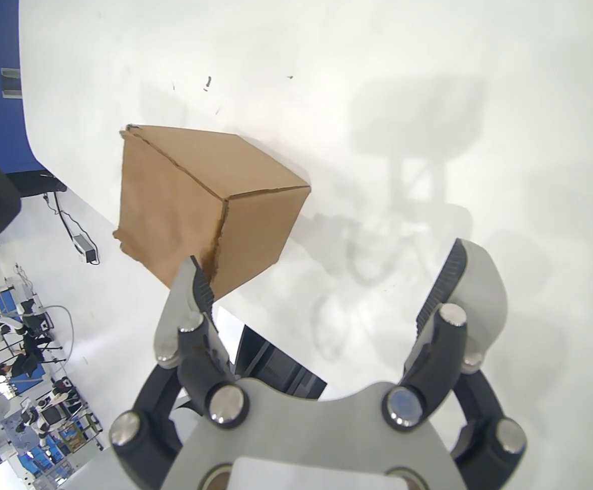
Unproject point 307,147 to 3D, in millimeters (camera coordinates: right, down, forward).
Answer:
(10, -68, 163)

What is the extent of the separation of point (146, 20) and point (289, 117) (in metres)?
0.178

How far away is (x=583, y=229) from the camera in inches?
4.05

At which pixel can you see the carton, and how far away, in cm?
(204, 214), 11.3 cm

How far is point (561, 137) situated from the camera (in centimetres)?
9.8

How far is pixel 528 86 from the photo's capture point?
98mm

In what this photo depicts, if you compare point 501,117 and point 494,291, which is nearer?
point 494,291

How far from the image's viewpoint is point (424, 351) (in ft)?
0.215

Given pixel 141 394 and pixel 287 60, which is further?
pixel 287 60

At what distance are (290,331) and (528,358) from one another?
0.173m

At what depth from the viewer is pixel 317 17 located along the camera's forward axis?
135mm

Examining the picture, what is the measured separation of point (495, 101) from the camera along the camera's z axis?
0.107 metres

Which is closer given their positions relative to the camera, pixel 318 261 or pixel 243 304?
pixel 318 261

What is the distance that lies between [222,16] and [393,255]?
0.688ft

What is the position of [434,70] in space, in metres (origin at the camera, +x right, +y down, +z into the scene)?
(0.073, -0.091, 0.115)

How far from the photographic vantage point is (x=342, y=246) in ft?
0.565

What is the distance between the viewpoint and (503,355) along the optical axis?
140 millimetres

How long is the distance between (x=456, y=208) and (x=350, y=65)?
4.08 inches
